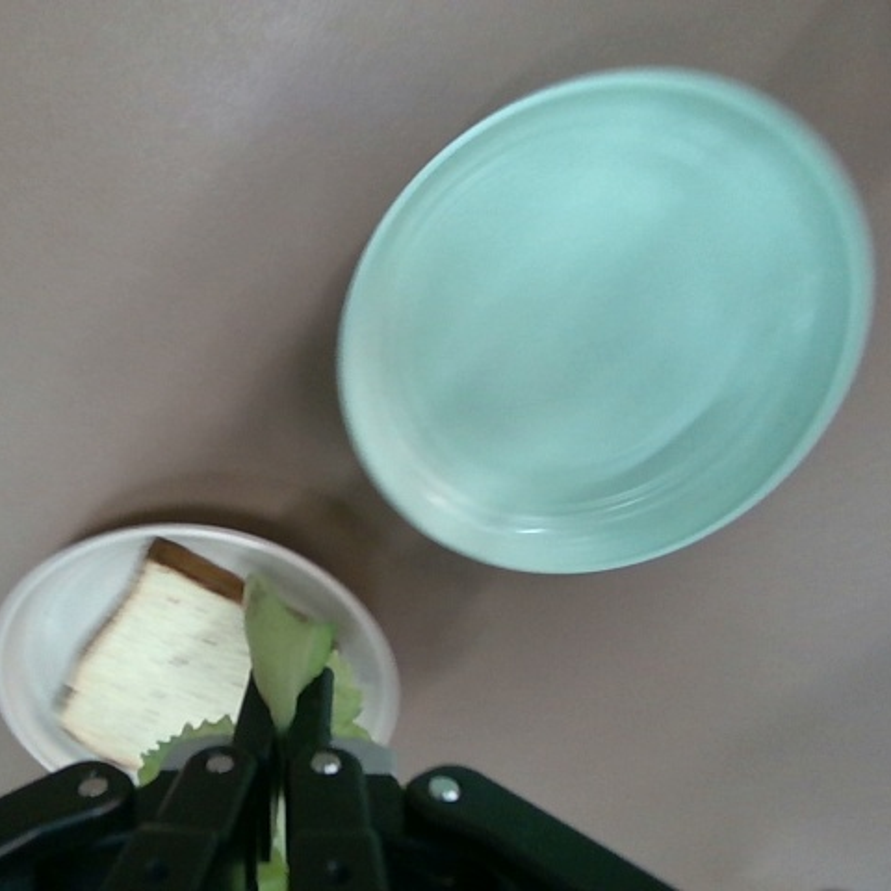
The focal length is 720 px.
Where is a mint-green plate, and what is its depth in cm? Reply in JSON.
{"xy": [607, 314], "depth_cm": 28.8}
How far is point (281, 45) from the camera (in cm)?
25.2
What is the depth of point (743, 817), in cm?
42.9
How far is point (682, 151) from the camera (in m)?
0.257
